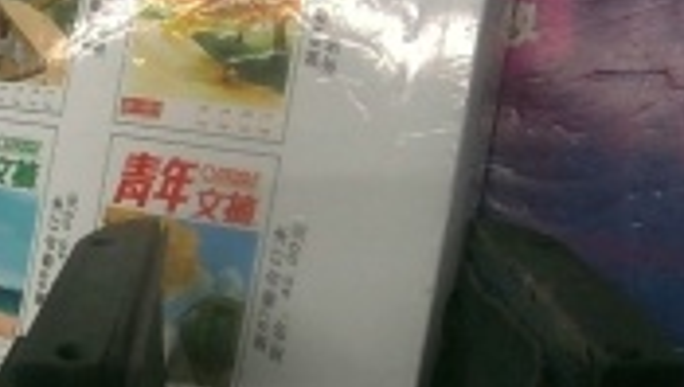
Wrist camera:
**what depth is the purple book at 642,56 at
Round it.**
It's roughly 0.11 meters from the lens.

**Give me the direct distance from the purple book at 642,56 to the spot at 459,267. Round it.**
It comes to 0.04 meters.

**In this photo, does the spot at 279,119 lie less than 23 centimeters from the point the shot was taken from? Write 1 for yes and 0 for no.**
1

